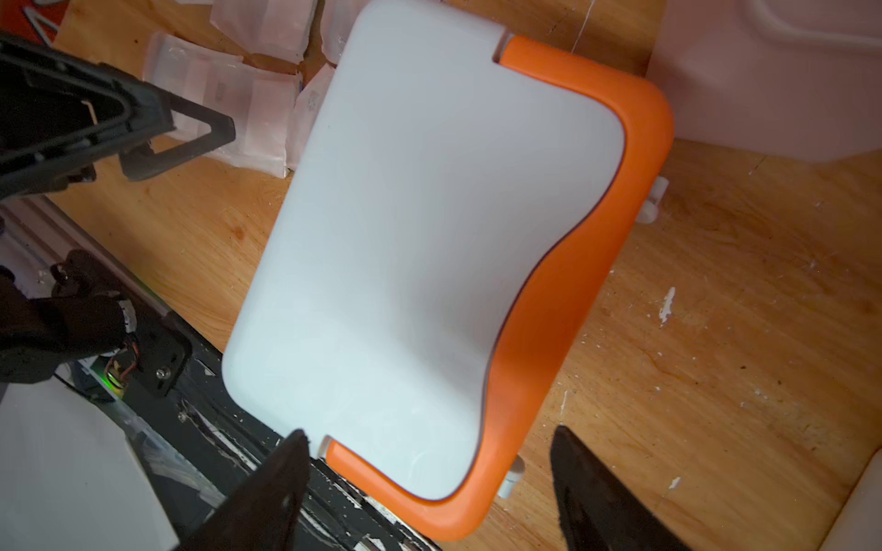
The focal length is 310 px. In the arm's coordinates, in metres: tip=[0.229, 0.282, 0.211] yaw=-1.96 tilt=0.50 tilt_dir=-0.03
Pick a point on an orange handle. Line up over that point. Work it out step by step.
Orange handle: at (597, 266)
Going straight down, the gripper lands at: (451, 395)
Gap right in the picture: about 0.060 m
Gap up in the picture: about 0.053 m
Picture right, in the arm's axes = (cos(yaw), sin(yaw)) = (cos(-1.96), sin(-1.96)) = (-0.379, -0.925)
Picture up, in the arm's axes = (-sin(yaw), cos(yaw)) = (0.925, -0.379)
Move = gap right * picture right + gap up * picture up = 0.060 * (-0.379, -0.925) + 0.053 * (0.925, -0.379) = (0.026, -0.076) m
Goal = tip + move = (0.229, 0.282) + (0.026, -0.076) = (0.255, 0.206) m
Length of the move = sqrt(0.026^2 + (-0.076)^2) = 0.080 m
Already lined up (within 0.02 m)? 0.080 >= 0.02, so no
